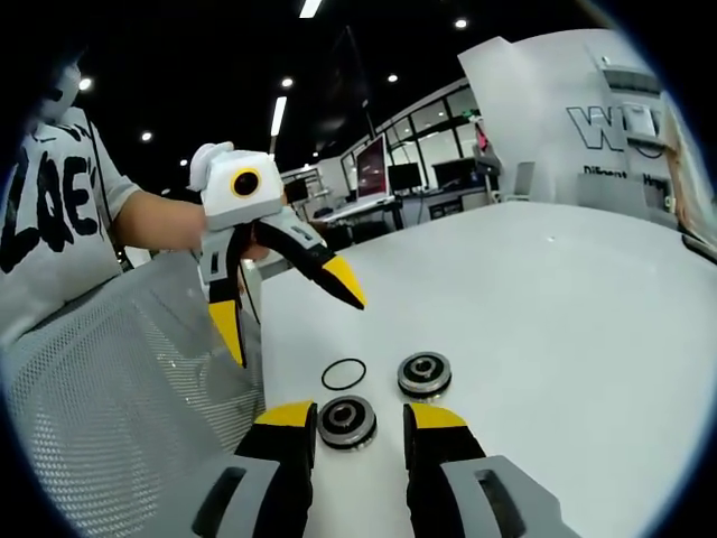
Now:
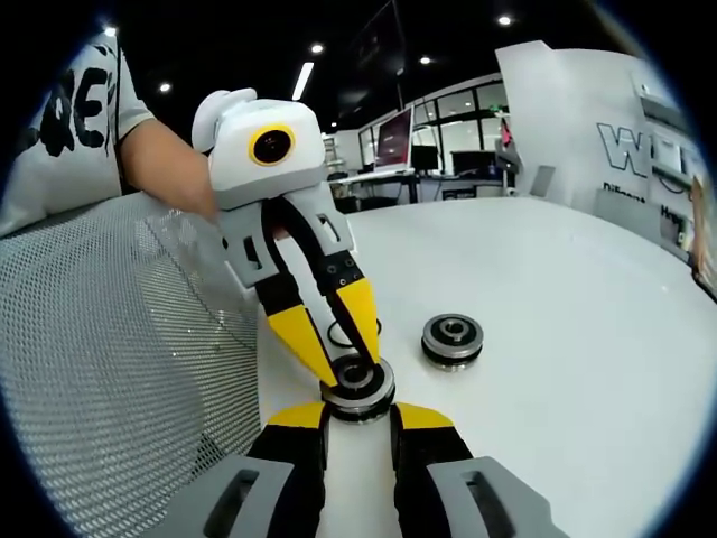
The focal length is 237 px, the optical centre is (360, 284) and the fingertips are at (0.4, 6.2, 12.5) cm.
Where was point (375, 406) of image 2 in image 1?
[359, 439]
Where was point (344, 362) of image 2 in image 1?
[333, 405]
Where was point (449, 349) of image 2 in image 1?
[422, 385]
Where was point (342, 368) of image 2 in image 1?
[332, 409]
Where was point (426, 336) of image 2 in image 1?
[400, 378]
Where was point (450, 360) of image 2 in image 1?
[424, 394]
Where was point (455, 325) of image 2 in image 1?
[424, 363]
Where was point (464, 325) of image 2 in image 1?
[432, 362]
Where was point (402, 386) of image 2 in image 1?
[383, 420]
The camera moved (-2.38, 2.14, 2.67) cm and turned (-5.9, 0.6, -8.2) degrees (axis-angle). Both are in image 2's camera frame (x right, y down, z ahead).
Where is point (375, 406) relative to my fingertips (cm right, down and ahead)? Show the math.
Same point in image 1: (359, 439)
Lens distortion: too large to triangulate
Estimated depth ≈ 11.2 cm
Right of the camera ≈ 0.8 cm
Down from the camera ≈ 6.4 cm
From the fingertips = (right, down, depth) - fingertips = (0.8, 6.4, 11.2) - (0.4, 6.2, 12.5) = (0.4, 0.2, -1.3) cm
Is that point where the fingertips would close? yes
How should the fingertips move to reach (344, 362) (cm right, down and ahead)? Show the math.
Same point in image 1: (333, 405)
Lens distortion: too large to triangulate
Estimated depth ≈ 13.5 cm
Right of the camera ≈ -1.0 cm
Down from the camera ≈ 4.6 cm
From the fingertips = (right, down, depth) - fingertips = (-1.0, 4.6, 13.5) - (0.4, 6.2, 12.5) = (-1.4, -1.6, 1.0) cm
Is that point where the fingertips would close? maybe
